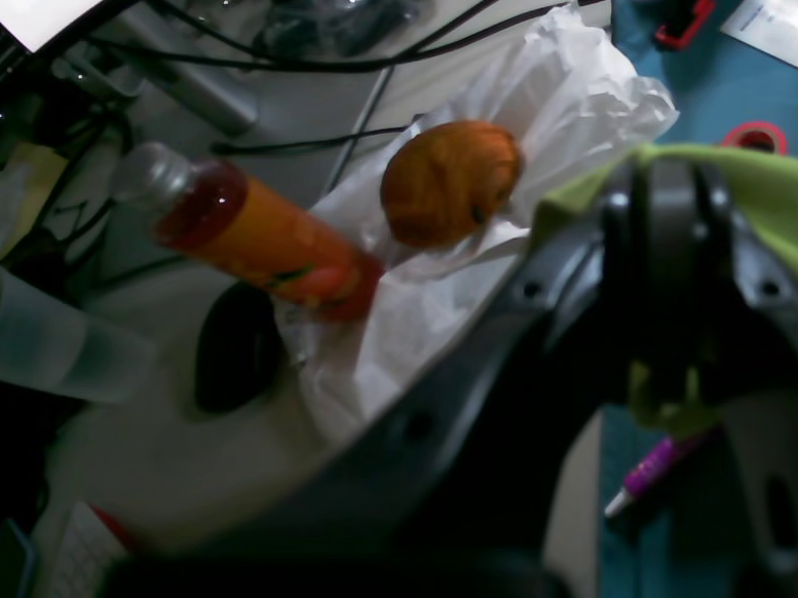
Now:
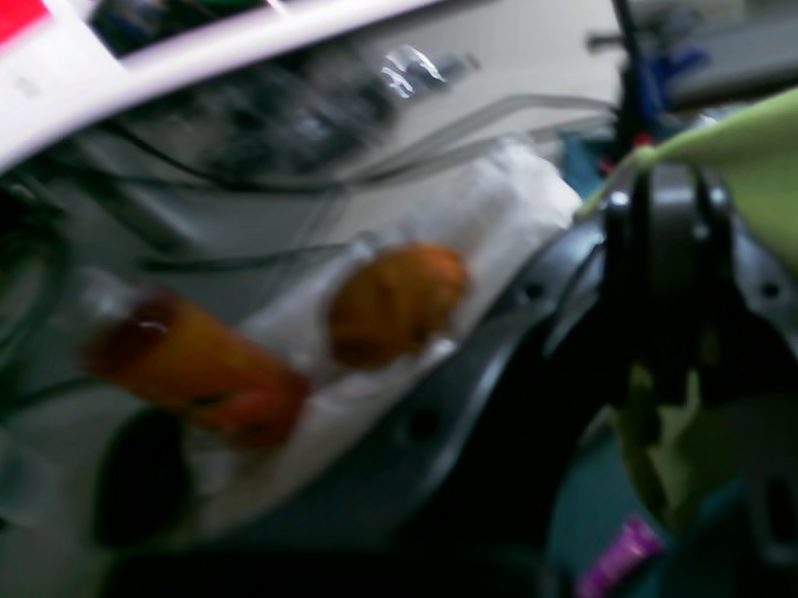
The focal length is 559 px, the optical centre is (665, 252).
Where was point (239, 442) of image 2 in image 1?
[323, 315]
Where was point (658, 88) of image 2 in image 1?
out of view
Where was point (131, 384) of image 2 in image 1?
[215, 261]
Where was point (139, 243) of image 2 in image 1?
[206, 127]
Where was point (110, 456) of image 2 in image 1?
[208, 328]
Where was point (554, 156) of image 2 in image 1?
[606, 23]
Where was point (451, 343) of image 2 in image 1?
[511, 224]
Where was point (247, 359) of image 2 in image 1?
[316, 238]
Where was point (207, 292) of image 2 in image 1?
[274, 174]
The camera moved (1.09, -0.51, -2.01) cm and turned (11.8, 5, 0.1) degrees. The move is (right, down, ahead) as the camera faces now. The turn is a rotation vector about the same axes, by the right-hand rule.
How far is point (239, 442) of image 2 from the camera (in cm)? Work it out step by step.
Same point in image 1: (323, 315)
Lens distortion: small
Without the rotation = (323, 315) rotated by (-11.8, -5, -0.1) degrees = (233, 445)
Shift in x = 233 - 239 = -6 px, too small to triangulate
Depth by eye ≈ 40.3 cm
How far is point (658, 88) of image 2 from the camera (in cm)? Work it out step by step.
Same point in image 1: out of view, so can't triangulate
Depth by eye ≈ 51.4 cm
